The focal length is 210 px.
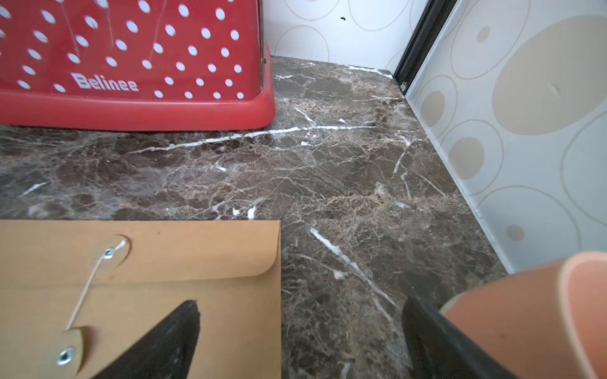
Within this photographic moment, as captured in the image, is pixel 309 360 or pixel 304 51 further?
pixel 304 51

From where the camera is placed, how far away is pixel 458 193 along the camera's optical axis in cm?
23.9

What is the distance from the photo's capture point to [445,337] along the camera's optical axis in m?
0.070

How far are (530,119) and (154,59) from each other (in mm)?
378

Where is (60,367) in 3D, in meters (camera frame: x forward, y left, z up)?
(0.116, 0.133, -0.091)

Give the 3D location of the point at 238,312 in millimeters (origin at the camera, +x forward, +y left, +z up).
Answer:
(140, 42, -77)

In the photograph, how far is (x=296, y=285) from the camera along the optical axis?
159mm

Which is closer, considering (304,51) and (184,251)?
(184,251)

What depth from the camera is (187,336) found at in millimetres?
86

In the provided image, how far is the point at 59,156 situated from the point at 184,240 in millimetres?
146

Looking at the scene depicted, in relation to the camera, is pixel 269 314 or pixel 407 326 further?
pixel 269 314

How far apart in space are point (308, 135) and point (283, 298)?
170 millimetres

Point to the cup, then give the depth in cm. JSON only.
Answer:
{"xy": [525, 312], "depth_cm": 9.1}

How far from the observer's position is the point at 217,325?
136 millimetres

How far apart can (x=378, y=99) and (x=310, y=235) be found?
9.76 inches

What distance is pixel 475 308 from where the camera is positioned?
0.393ft

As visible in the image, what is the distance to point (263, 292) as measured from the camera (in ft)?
0.485

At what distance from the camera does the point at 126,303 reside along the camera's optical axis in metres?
0.135
